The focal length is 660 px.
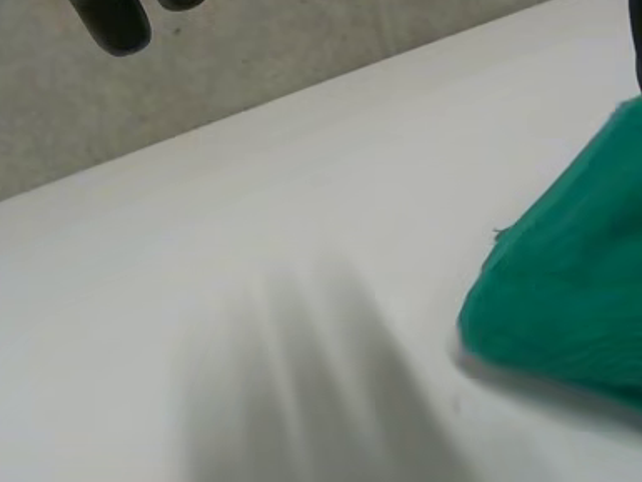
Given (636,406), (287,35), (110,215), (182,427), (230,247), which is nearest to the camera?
(636,406)

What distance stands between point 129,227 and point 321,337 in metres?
0.25

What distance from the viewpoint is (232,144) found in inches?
23.71

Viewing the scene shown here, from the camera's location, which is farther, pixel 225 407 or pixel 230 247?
pixel 230 247

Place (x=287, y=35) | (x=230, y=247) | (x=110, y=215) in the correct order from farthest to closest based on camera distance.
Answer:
1. (x=287, y=35)
2. (x=110, y=215)
3. (x=230, y=247)

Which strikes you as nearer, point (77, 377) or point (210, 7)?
point (77, 377)

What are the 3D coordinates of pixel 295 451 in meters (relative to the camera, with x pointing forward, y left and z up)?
(0.246, 0.009, -0.076)

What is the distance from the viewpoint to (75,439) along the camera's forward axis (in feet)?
0.97

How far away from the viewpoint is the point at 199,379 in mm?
304

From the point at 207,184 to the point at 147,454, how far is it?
0.29m

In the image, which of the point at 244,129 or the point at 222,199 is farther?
the point at 244,129

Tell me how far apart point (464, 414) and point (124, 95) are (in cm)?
54.6

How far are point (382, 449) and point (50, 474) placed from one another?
0.463 ft

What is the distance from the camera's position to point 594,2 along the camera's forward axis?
651mm

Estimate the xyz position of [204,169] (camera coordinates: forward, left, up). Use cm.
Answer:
(56.4, 9.8, 6.2)

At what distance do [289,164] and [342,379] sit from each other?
268 millimetres

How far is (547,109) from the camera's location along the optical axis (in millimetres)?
441

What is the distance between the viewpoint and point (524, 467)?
0.680 feet

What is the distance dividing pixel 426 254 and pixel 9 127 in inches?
19.82

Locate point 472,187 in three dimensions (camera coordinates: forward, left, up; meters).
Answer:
(0.378, -0.089, 0.031)

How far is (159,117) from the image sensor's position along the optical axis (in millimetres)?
687

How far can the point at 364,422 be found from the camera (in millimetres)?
246

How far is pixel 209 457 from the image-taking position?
0.849ft
